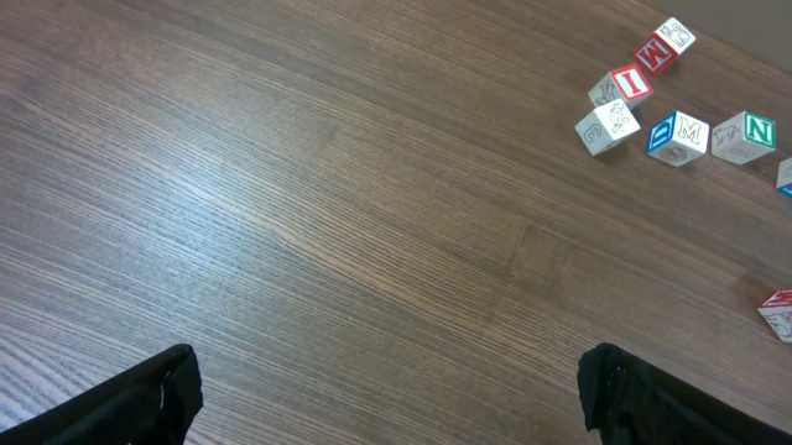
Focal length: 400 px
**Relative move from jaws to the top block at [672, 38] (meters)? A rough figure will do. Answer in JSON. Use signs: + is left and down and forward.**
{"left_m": -0.24, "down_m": -0.06, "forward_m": 0.32}

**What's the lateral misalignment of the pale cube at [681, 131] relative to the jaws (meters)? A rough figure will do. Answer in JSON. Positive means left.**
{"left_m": -0.23}

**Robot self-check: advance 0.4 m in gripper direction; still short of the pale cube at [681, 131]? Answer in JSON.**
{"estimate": false}

